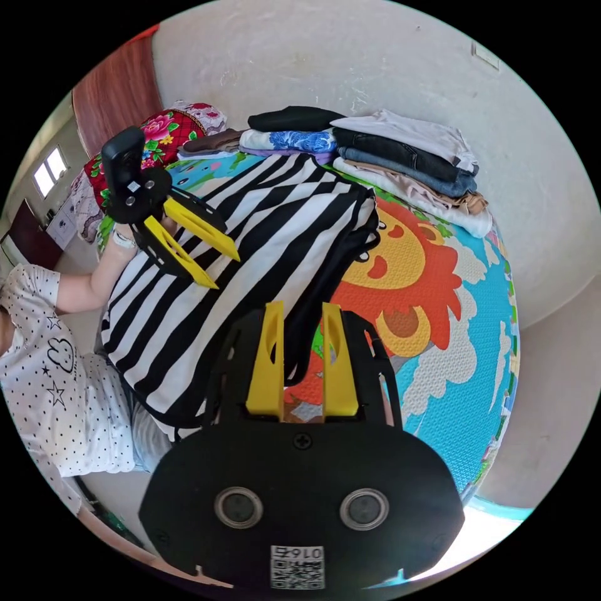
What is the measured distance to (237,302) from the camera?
0.295 meters

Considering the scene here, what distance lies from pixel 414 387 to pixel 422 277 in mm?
228

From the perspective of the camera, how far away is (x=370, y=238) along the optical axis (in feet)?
1.224

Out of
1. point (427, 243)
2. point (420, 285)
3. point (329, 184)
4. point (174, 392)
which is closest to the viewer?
point (174, 392)

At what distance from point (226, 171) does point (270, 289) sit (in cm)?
71.5

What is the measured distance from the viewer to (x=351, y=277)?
1.083 ft

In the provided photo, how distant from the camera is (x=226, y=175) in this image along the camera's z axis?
23.00 inches

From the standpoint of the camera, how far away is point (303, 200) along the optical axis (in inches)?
15.17

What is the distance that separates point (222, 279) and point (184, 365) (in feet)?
0.560

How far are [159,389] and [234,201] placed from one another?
45.8 cm

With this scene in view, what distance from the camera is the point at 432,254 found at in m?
0.360

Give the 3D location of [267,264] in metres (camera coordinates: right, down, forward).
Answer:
(-0.067, -0.080, 0.322)

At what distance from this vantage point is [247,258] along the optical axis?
33.2 cm

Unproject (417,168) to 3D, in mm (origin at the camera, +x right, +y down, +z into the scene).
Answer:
(349, -422, 367)

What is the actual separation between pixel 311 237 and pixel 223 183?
0.513 m

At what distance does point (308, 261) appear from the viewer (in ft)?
1.076

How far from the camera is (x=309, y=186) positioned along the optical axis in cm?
42.3

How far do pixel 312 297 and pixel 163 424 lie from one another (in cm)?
35.7

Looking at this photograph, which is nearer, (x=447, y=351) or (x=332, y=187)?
(x=447, y=351)

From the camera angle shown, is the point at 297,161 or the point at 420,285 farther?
the point at 297,161

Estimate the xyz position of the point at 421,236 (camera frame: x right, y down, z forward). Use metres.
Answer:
(0.319, -0.188, 0.388)

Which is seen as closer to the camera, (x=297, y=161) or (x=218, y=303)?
(x=218, y=303)

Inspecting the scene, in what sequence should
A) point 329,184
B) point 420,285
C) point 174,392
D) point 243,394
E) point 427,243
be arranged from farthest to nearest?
point 329,184 → point 427,243 → point 420,285 → point 174,392 → point 243,394
